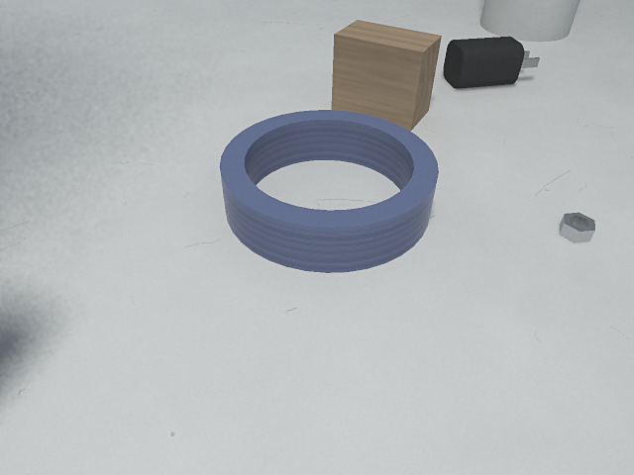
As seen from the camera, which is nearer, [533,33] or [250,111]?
[250,111]

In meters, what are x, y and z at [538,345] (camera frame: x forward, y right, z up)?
(0.177, 0.079, -0.039)

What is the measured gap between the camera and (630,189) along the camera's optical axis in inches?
9.93

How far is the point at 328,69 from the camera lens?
1.193 feet

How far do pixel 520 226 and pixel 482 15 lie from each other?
290mm

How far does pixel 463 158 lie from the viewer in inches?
10.72

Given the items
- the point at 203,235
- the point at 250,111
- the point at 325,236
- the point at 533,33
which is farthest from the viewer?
the point at 533,33

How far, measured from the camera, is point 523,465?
0.144 m

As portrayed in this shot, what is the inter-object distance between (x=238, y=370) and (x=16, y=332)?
0.083 metres

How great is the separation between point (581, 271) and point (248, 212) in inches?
5.49

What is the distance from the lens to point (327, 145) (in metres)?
0.264

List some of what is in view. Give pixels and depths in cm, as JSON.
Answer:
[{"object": "charger", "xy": [485, 61], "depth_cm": 32.6}]

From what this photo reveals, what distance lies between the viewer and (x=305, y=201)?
0.240 metres

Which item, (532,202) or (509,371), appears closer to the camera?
(509,371)

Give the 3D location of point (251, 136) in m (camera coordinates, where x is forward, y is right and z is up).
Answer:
(0.240, -0.032, 0.049)

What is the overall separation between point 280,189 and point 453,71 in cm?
16.8

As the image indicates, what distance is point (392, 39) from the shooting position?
11.01 inches

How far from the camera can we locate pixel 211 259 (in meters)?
0.208
